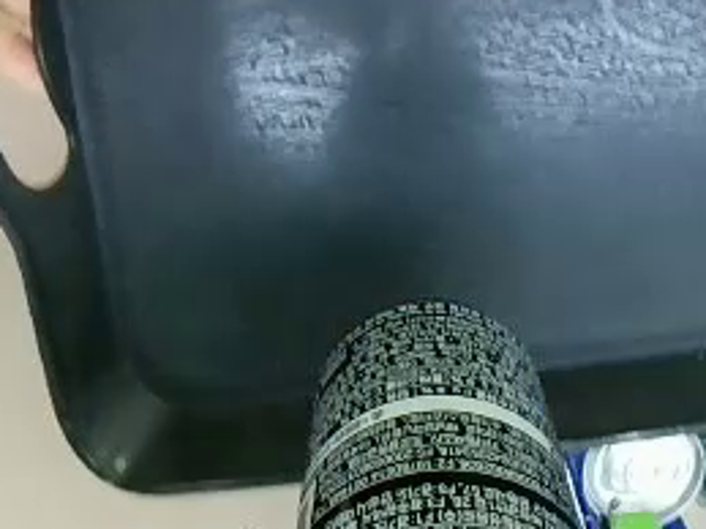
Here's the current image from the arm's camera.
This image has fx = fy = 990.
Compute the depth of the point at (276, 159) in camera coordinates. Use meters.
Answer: Approx. 0.320 m
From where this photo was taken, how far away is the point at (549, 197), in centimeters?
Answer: Approx. 31.9 cm
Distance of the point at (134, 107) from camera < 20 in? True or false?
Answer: True
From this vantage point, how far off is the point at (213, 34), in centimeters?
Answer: Approx. 31.0 cm
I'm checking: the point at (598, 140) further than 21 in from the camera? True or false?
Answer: False
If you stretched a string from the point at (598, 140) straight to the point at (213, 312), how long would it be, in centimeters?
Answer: Approx. 14.1 cm
